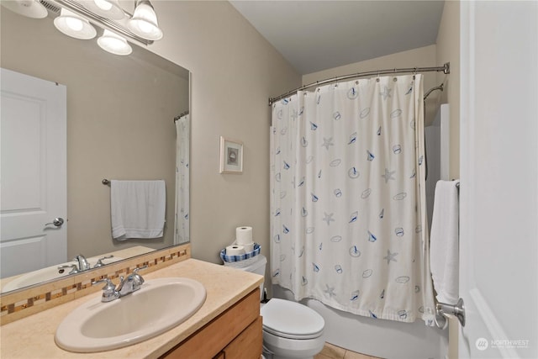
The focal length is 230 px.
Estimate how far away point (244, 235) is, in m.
1.727
